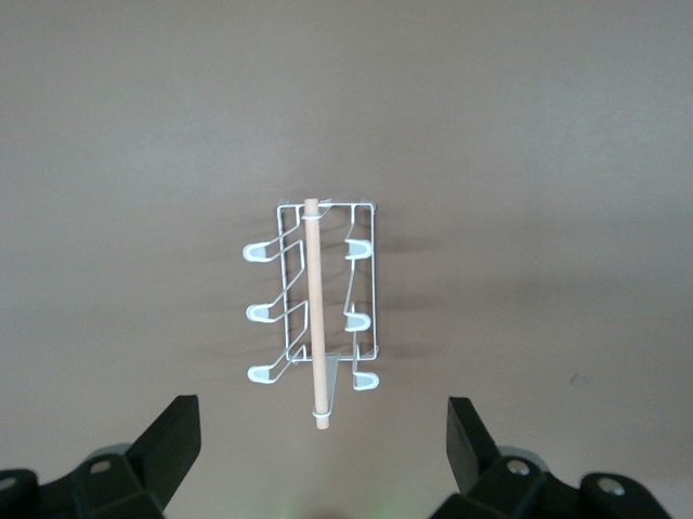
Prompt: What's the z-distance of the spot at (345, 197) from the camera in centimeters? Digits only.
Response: 58

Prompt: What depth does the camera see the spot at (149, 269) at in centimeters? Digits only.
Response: 61

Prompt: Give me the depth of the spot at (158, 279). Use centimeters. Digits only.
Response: 62

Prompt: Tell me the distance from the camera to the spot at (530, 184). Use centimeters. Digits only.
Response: 57

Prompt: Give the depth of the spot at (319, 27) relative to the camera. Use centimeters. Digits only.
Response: 54

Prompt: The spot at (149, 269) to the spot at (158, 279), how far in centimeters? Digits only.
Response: 2

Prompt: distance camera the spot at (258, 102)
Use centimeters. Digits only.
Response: 56

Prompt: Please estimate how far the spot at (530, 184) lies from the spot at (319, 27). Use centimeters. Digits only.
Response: 35

